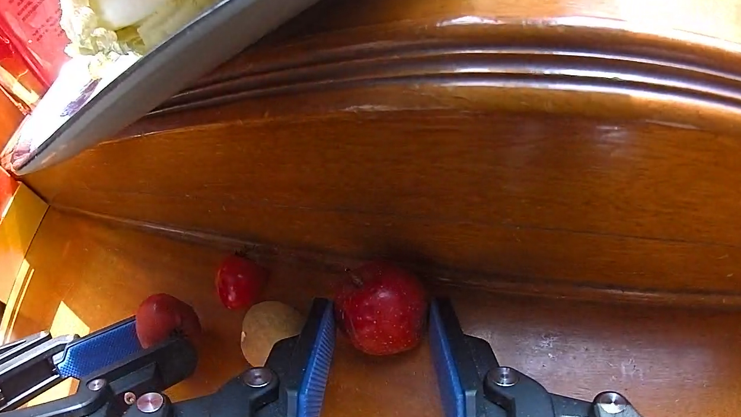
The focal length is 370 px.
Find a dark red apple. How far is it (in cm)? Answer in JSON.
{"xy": [381, 304], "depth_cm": 10.8}
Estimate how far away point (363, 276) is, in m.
0.116
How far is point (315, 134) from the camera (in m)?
0.085
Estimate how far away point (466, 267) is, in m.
0.125
